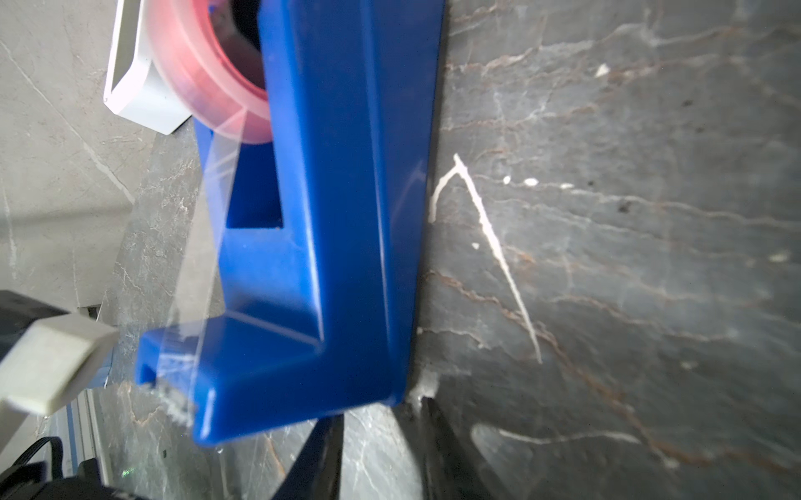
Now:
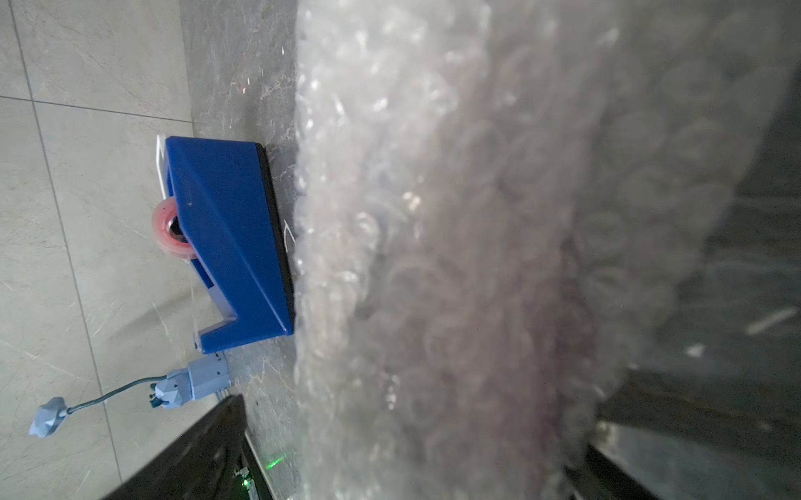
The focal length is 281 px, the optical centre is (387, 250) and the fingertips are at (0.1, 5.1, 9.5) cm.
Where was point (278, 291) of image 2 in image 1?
[405, 306]
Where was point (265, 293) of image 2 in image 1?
[387, 296]
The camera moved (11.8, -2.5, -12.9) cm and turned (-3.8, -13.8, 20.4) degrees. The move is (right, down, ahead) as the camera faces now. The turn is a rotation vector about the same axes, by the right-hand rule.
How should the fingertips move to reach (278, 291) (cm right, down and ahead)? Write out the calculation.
In image 1: (405, 306)
Lens distortion: small
With the camera's turn undone = (405, 306) rotated by (3.8, 13.8, -20.4) degrees = (490, 267)
Shift in x = 490 - 278 = 212 px
Pixels from centre = 490 - 387 = 103 px
Depth = (focal length * move right - pixels from centre * move ahead) / shift = (281 * 11.8 - 103 * (-12.9)) / 212 = (3315.8 - (-1328.7)) / 212 = 4644.5 / 212 = 21.9 cm
Right of the camera: about -8.5 cm
Down from the camera: about 3.0 cm
Offset = (right, down, depth) - fingertips = (-8.5, 3.0, 21.9) - (0.1, 5.1, 9.5) = (-8.6, -2.1, 12.4) cm
Between the fingers? no
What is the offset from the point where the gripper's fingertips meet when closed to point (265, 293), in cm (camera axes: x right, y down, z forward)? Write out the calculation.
In image 1: (387, 296)
Lens distortion: small
With the camera's turn undone = (387, 296) rotated by (3.8, 13.8, -20.4) degrees = (468, 263)
Shift in x = 468 - 265 = 203 px
Pixels from centre = 468 - 387 = 81 px
Depth = (focal length * move right - pixels from centre * move ahead) / shift = (281 * 11.8 - 81 * (-12.9)) / 203 = (3315.8 - (-1044.9)) / 203 = 4360.7 / 203 = 21.5 cm
Right of the camera: about -9.3 cm
Down from the camera: about 3.0 cm
Offset = (right, down, depth) - fingertips = (-9.3, 3.0, 21.5) - (0.1, 5.1, 9.5) = (-9.4, -2.1, 12.0) cm
Between the fingers? no
